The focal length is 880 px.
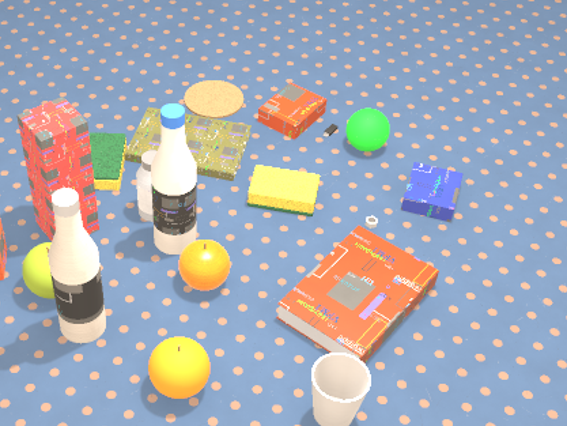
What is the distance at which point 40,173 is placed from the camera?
112.6 centimetres

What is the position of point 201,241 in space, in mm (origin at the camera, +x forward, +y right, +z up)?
(1158, -108, -38)

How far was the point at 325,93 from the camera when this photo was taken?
4.938ft

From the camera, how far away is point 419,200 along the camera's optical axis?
50.98 inches

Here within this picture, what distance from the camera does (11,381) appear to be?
1049 mm

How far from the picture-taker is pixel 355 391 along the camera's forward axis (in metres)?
1.04

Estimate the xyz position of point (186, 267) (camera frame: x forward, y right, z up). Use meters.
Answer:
(1.141, -0.126, -0.071)

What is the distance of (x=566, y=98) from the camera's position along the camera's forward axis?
153.7cm

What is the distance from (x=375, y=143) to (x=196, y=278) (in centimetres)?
39.1

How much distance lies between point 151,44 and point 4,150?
366 mm

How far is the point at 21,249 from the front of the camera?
1203 mm

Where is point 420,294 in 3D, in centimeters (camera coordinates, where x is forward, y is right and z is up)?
(117.8, 17.9, -10.8)

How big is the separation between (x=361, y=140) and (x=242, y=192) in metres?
0.20

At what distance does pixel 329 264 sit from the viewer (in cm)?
118.9

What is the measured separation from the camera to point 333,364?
3.397 ft
